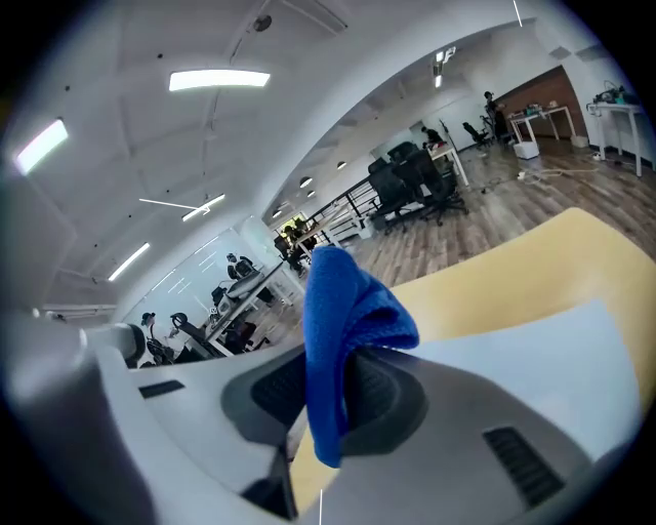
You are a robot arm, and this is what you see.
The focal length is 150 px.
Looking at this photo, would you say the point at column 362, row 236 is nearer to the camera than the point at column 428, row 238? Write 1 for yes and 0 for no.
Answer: 0
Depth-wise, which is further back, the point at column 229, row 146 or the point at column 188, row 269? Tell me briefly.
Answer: I think the point at column 188, row 269.
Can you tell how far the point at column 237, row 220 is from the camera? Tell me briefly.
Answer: It's about 14.7 feet away.
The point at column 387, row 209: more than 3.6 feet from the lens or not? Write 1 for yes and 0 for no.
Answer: 1
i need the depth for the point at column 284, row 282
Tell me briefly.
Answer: About 13.0 feet from the camera.
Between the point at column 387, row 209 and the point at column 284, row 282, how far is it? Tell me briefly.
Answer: The distance is about 10.0 feet.
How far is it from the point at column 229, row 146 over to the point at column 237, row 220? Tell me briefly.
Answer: About 7.4 feet apart.
